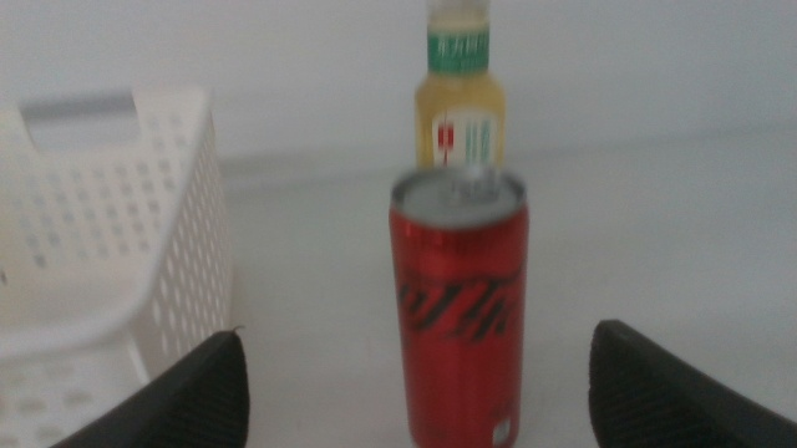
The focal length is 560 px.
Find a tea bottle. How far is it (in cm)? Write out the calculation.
Position in the image: (455, 106)
Edges: (421, 84), (499, 84)
Size in the image = 499 - 421 = 78 px
True size ≈ 5.2 cm
Distance = focal length × true size / size in the image = 560 × 5.2 / 78 = 37.3 cm
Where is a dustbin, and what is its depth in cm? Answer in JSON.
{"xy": [101, 249], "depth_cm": 42.2}
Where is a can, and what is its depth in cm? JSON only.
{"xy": [460, 310], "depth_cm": 22.1}
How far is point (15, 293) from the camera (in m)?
0.41
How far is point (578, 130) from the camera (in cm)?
60.5
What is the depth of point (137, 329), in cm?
18.0
